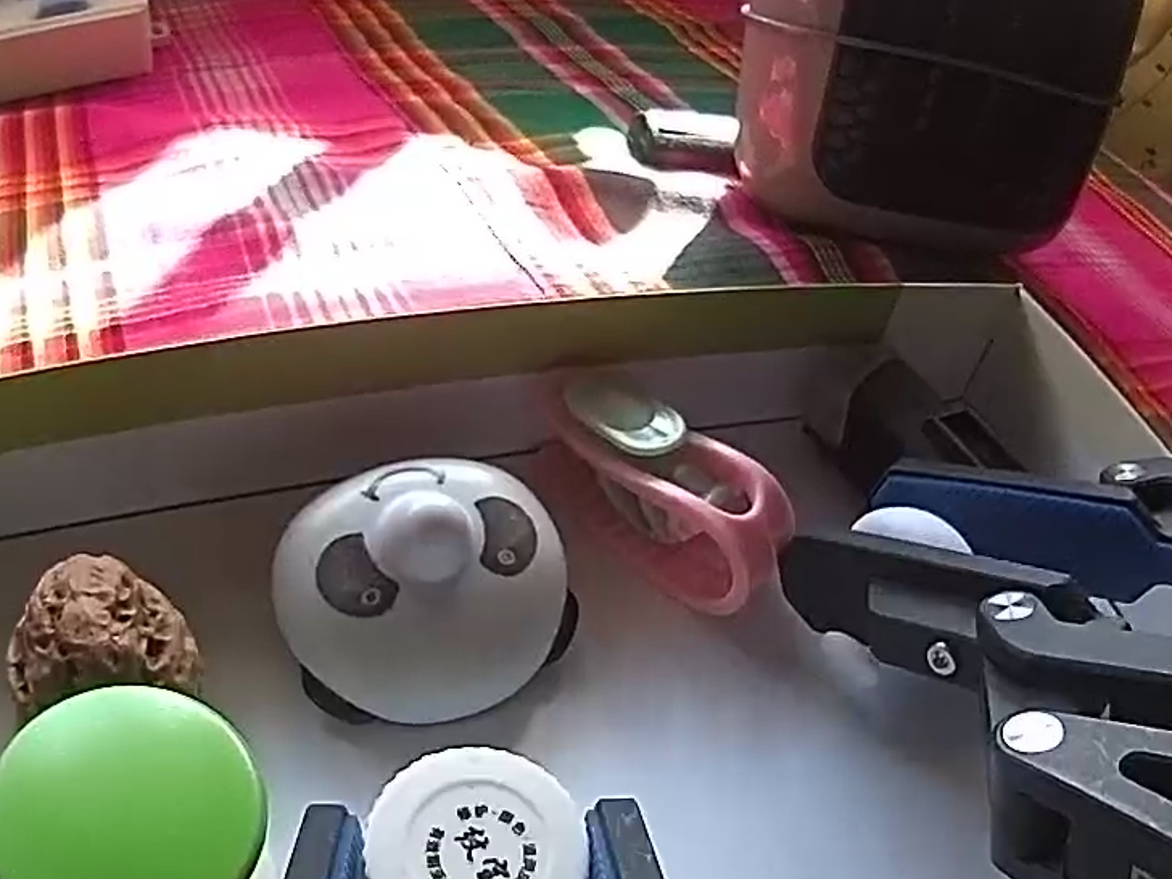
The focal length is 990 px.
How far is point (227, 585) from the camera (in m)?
0.162
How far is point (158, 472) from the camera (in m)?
0.162
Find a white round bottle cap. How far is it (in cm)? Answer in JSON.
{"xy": [470, 839], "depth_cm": 11.3}
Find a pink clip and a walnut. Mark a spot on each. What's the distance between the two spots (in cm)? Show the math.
Pink clip: at (694, 512), depth ~ 15.4 cm
Walnut: at (95, 622), depth ~ 12.1 cm
Offset across the image ~ 8.5 cm
Depth offset = 15.4 - 12.1 = 3.3 cm
Total distance = sqrt(offset across the image**2 + depth offset**2) = sqrt(8.5**2 + 3.3**2) = 9.1 cm
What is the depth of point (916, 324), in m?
0.190
